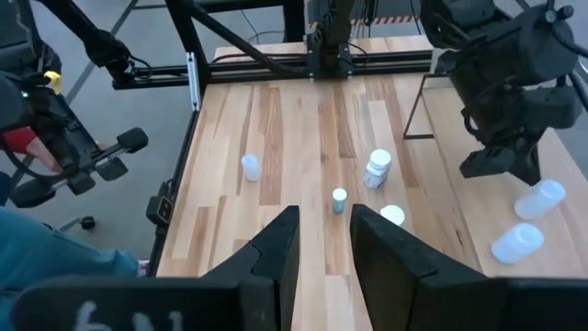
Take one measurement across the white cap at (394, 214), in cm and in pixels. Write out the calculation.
True span ≈ 3.7 cm
Edges: (384, 207), (403, 220)
Span in the image = √((403 - 384)² + (220 - 207)²) = 23 px
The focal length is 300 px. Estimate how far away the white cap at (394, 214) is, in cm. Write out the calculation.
Distance = focal length · true span / span in the image = 300 · 3.7 / 23 = 48.3 cm
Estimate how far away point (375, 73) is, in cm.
86.0
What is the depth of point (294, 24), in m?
1.177
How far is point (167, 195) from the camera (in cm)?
63.4
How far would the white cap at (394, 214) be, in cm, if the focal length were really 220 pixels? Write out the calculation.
Distance = focal length · true span / span in the image = 220 · 3.7 / 23 = 35.4 cm
